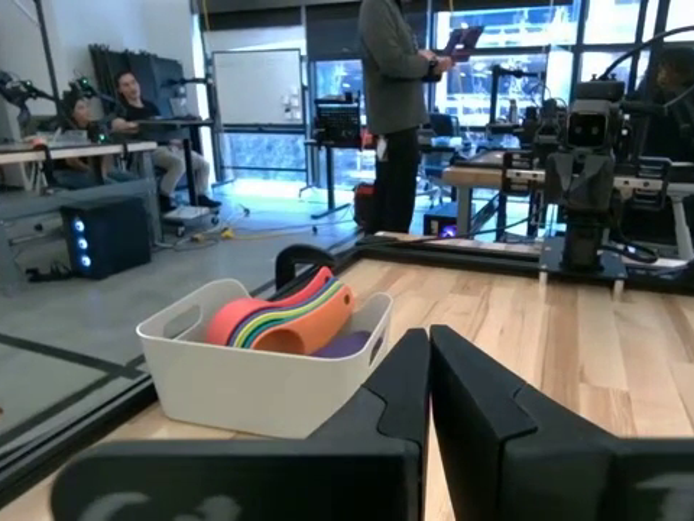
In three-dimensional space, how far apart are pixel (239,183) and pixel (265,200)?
0.41 meters.
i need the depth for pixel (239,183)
5.66 meters.
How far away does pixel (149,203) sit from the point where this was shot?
3.85 meters.
